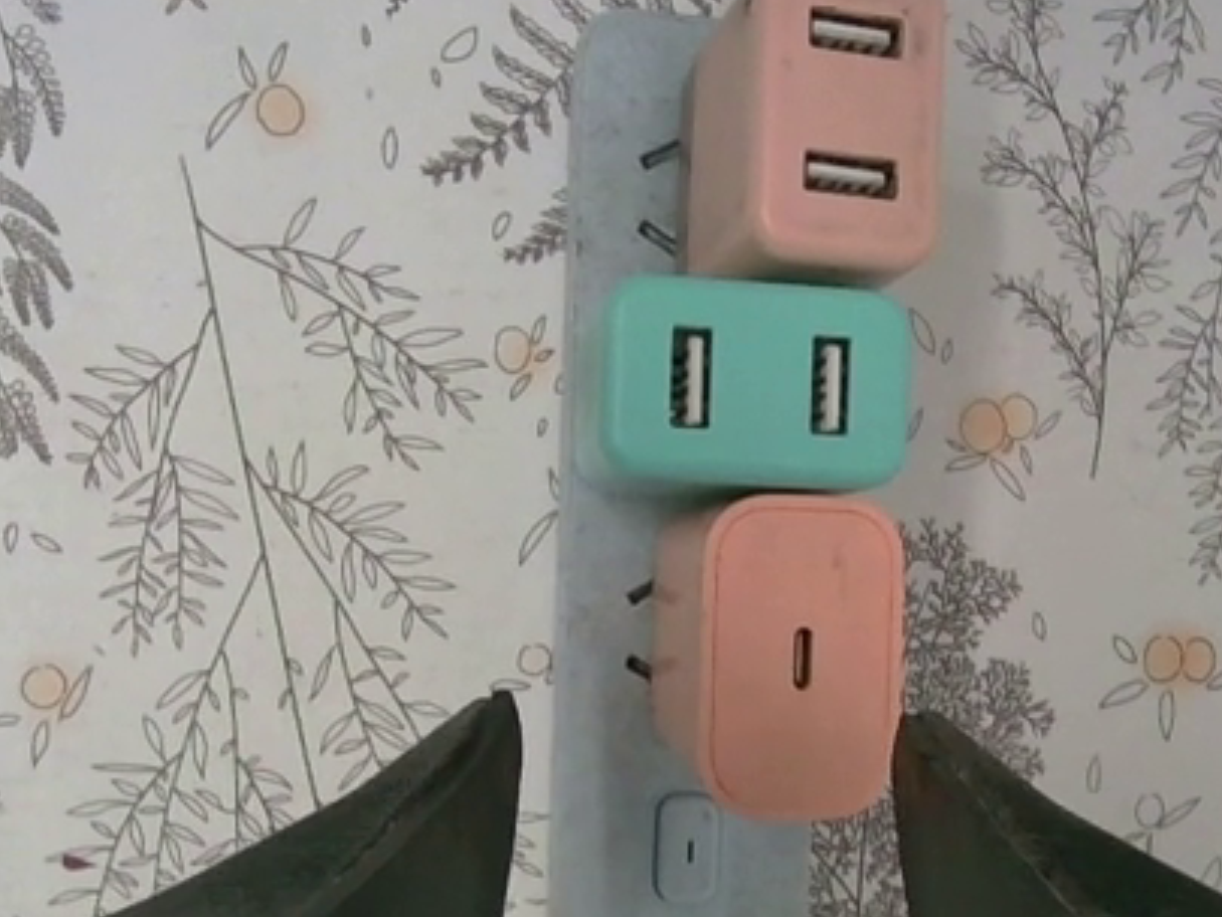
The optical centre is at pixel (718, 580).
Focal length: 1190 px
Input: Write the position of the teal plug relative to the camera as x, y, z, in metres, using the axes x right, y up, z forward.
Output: (0.001, 0.025, 0.150)
